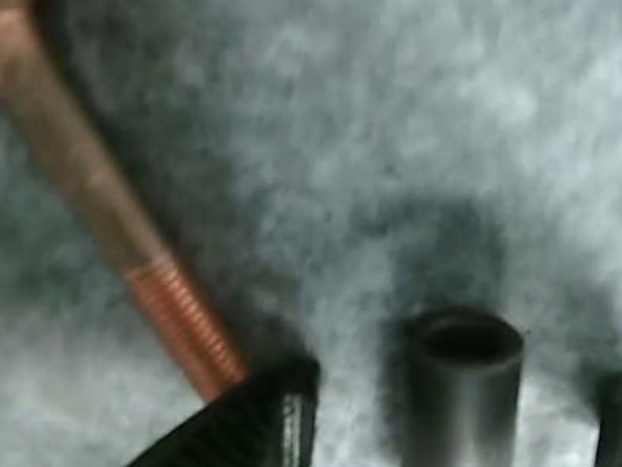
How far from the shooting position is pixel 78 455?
0.14m

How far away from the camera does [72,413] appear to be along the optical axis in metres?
0.13

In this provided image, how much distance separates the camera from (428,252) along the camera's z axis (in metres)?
0.12

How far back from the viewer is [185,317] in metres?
0.12

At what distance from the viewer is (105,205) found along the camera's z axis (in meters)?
0.11

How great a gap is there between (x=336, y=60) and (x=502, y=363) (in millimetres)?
52

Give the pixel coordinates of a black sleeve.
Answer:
(461, 391)

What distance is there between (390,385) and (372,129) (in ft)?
0.15

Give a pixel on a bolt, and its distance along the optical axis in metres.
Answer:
[70, 163], 0.106 metres

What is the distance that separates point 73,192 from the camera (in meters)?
0.11

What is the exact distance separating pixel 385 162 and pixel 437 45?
0.02 metres

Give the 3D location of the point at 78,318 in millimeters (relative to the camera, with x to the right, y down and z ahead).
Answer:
(-39, 14, 124)

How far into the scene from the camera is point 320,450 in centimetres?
13.4

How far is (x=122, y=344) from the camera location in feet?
0.41

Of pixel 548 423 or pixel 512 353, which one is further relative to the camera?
pixel 548 423

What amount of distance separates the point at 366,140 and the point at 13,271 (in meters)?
0.06

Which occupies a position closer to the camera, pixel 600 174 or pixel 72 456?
pixel 600 174

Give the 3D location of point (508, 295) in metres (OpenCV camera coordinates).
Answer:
(0.033, 0.010, 0.118)

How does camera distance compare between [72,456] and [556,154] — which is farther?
[72,456]
